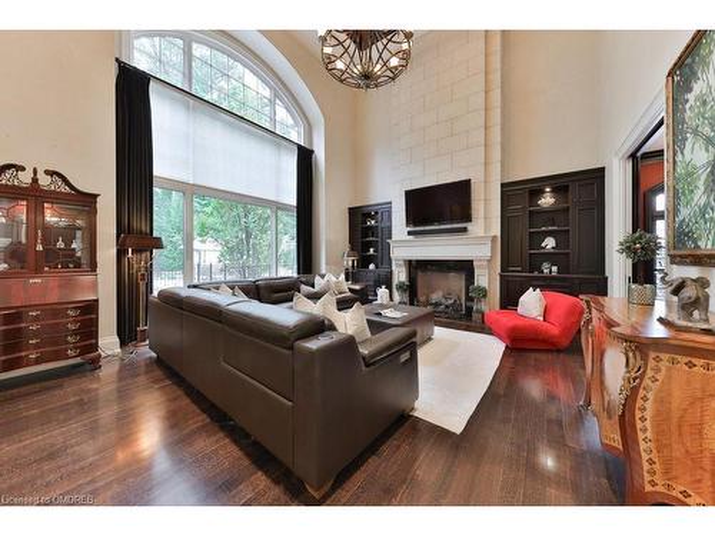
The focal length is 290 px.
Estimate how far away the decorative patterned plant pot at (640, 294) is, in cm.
177.8
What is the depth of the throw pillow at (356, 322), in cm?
201.5
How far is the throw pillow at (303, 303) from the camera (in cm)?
224.3
